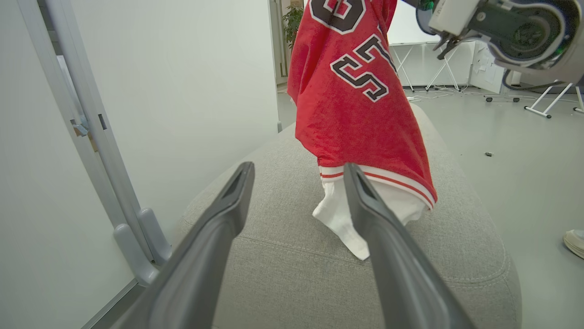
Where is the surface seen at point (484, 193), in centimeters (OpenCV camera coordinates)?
(82.5, 15.6, 93.8)

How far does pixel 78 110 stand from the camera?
433mm

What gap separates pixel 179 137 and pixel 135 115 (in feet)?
0.47

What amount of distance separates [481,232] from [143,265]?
71.1 cm

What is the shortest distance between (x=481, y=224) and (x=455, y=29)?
10.07 inches

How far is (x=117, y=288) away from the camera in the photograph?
520 millimetres

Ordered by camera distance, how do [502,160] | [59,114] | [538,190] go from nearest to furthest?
1. [59,114]
2. [538,190]
3. [502,160]

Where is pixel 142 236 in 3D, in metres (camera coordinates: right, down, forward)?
(-0.387, 0.202, 0.564)

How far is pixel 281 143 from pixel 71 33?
48.9cm

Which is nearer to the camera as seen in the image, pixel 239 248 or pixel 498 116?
pixel 239 248

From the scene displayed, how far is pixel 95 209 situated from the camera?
0.47 m

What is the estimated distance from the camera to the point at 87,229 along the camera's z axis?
0.46 metres

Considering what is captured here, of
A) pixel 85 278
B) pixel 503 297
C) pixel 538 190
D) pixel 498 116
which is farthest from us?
pixel 498 116

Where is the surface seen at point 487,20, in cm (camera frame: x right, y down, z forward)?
(17.1, -12.0, 18.6)

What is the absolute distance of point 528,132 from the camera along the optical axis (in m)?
1.48

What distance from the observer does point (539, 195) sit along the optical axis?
88.1 centimetres

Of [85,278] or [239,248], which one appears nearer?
[239,248]

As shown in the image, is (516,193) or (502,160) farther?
(502,160)

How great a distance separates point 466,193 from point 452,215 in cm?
8.7

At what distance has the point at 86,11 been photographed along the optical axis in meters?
0.42

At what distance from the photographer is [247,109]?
1016 mm

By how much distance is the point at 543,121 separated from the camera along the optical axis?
5.442 ft

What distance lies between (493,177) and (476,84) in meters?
2.14
